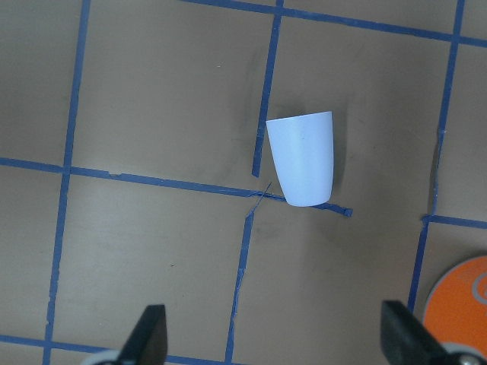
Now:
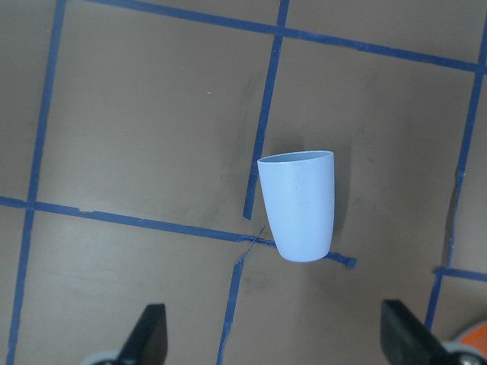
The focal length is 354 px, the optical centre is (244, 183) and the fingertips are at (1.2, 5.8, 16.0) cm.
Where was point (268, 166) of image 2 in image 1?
[275, 122]
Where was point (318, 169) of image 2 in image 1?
[320, 123]
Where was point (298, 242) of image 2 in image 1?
[304, 189]
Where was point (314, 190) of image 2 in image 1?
[315, 142]
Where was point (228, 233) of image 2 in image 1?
[239, 189]
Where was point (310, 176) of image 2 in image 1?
[313, 128]
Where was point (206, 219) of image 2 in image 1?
[219, 178]
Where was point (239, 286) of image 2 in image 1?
[250, 236]
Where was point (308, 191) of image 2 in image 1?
[310, 143]
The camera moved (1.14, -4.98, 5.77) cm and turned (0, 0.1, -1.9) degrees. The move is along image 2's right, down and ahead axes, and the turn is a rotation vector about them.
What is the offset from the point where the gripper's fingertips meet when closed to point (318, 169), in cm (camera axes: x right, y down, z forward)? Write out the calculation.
Same point in image 1: (320, 123)
Lens distortion: small
With the camera's turn undone = (320, 123) rotated by (0, -0.1, 1.9) degrees = (321, 126)
Parallax in y = 126 - 169 = -43 px
Pixels from centre = 126 - 183 = -57 px
Depth = (focal length * move down - pixels from centre * move ahead) / parallax = (354 * (-4.98) - (-57) * 5.77) / (-43) = (-1762.92 - (-328.89)) / (-43) = -1434.03 / (-43) = 33.3 cm
Right of the camera = (x - centre x) * depth / focal length = (318 - 244) * 33.3 / 354 = 7.0 cm
Down from the camera = (y - centre y) * depth / focal length = (169 - 183) * 33.3 / 354 = -1.3 cm
Offset = (right, down, depth) - fingertips = (7.0, -1.3, 33.3) - (1.2, 5.8, 16.0) = (5.8, -7.1, 17.3) cm
Between the fingers? no
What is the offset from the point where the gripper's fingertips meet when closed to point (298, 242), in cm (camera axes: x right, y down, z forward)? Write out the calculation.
Same point in image 1: (304, 189)
Lens distortion: small
With the camera's turn undone = (304, 189) rotated by (0, -0.1, 1.9) degrees = (303, 191)
Parallax in y = 191 - 242 = -51 px
Pixels from centre = 191 - 183 = 8 px
Depth = (focal length * move down - pixels from centre * move ahead) / parallax = (354 * (-4.98) - 8 * 5.77) / (-51) = (-1762.92 - 46.16) / (-51) = -1809.08 / (-51) = 35.5 cm
Right of the camera = (x - centre x) * depth / focal length = (298 - 244) * 35.5 / 354 = 5.4 cm
Down from the camera = (y - centre y) * depth / focal length = (242 - 183) * 35.5 / 354 = 5.9 cm
Offset = (right, down, depth) - fingertips = (5.4, 5.9, 35.5) - (1.2, 5.8, 16.0) = (4.2, 0.1, 19.5) cm
Between the fingers? no
